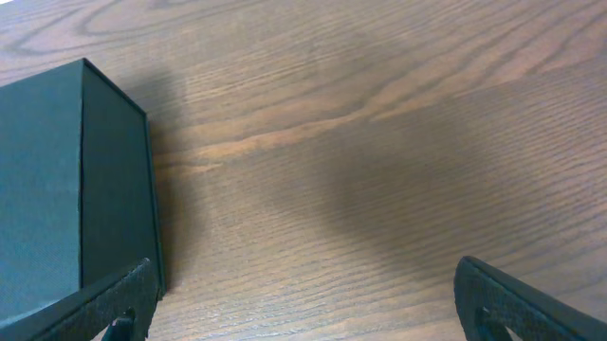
sensor-to-point at (248,147) distance (meters):
0.28
the point at (462,54) z distance from camera (meters):
0.29
Distance (the point at (404,202), the point at (462,54)) (meters):
0.16
the point at (553,176) camera distance (meters):
0.23
